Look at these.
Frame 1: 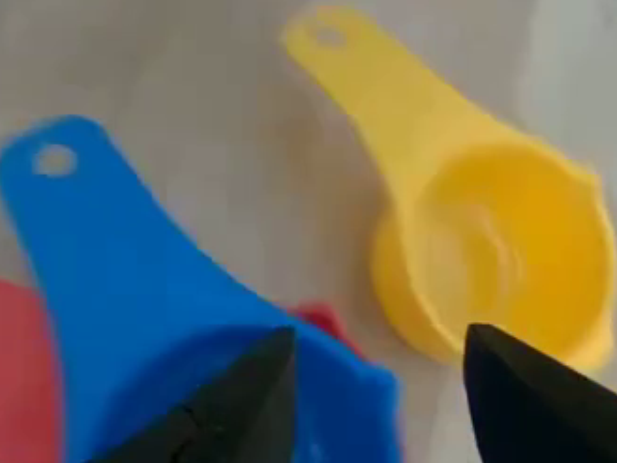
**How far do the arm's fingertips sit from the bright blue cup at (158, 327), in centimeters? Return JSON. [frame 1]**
{"value_cm": 5.4}

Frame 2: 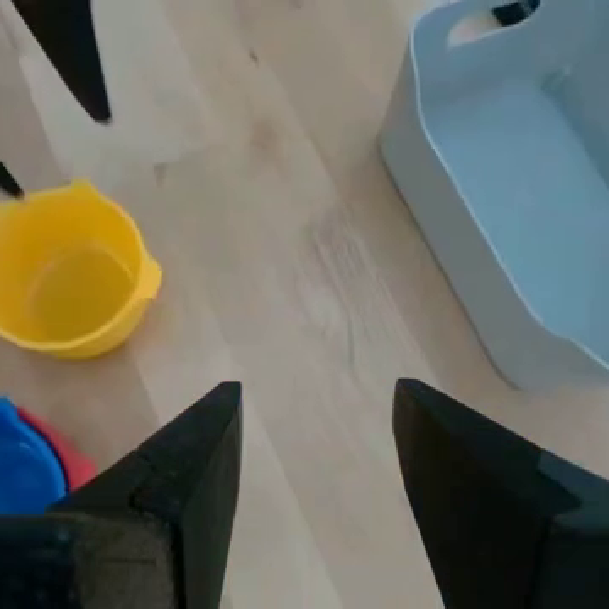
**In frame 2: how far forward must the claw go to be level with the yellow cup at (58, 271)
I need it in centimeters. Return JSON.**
{"value_cm": 17.7}

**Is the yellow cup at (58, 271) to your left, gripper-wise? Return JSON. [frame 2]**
{"value": true}

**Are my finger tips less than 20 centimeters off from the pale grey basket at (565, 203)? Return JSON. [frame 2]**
{"value": false}

